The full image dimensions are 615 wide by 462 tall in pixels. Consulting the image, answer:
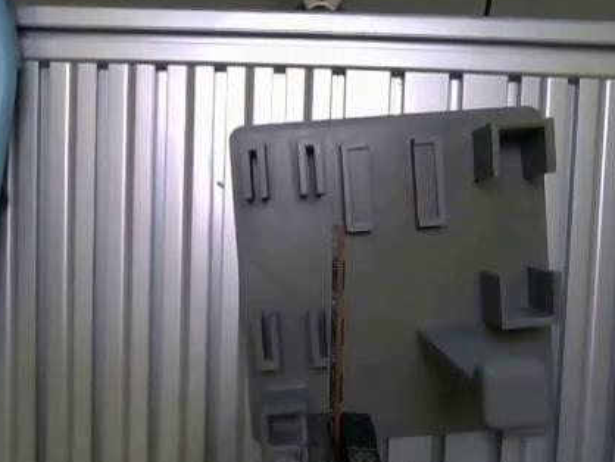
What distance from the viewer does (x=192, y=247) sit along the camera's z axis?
39.2 cm

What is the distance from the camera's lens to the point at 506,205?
0.392 metres

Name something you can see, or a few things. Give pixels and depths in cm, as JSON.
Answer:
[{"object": "grey holder plate", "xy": [402, 293], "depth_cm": 38.9}, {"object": "ribbed metal table", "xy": [124, 262], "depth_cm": 39.2}]

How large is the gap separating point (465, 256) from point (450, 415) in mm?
109

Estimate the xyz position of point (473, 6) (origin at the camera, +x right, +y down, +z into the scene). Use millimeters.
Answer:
(341, -462, 1226)

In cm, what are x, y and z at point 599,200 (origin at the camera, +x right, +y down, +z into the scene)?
(19.8, -2.0, 40.2)

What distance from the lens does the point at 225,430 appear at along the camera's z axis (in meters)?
0.393

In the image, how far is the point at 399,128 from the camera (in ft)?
1.268

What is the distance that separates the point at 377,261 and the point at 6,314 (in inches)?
10.03

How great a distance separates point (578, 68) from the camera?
39.9cm

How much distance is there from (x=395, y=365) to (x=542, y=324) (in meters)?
0.097

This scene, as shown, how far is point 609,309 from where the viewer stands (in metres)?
0.402

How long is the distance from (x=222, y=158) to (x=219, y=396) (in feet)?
0.534

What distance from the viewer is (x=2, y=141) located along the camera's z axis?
359 mm

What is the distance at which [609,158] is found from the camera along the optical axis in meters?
0.401
